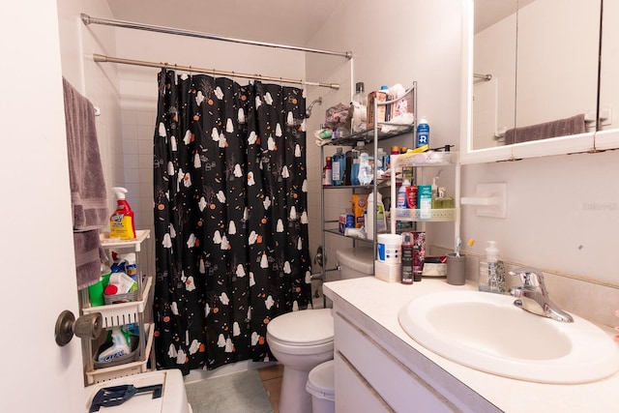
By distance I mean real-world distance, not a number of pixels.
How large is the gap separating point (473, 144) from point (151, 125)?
2.20m

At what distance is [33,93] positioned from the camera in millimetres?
489

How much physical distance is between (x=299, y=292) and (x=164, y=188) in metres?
1.09

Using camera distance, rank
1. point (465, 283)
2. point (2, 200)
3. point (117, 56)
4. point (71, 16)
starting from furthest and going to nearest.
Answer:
1. point (117, 56)
2. point (71, 16)
3. point (465, 283)
4. point (2, 200)

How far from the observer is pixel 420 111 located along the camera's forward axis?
134 cm

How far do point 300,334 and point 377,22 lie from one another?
1.67 meters

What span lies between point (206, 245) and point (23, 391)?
1374mm

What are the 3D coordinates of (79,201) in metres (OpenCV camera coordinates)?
(-0.74, -0.02, 0.95)

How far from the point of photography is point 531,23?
86cm

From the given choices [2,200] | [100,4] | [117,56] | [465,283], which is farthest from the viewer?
[117,56]

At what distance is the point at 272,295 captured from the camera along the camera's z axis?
1.97 metres

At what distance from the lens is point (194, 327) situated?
1810 millimetres

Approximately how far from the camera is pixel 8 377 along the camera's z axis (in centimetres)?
41

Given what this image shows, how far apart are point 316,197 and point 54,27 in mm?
1949

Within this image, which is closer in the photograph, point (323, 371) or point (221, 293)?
point (323, 371)

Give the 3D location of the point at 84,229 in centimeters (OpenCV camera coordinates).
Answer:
(-74, 8, 98)

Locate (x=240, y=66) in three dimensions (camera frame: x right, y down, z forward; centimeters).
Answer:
(-57, -116, 245)

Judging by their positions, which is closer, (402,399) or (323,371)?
(402,399)

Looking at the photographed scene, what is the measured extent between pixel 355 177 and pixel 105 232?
3.96ft

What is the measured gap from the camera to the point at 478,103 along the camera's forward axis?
1008 millimetres

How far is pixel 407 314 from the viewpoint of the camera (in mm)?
743

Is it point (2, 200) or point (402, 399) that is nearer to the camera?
point (2, 200)

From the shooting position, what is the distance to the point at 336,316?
1013 mm
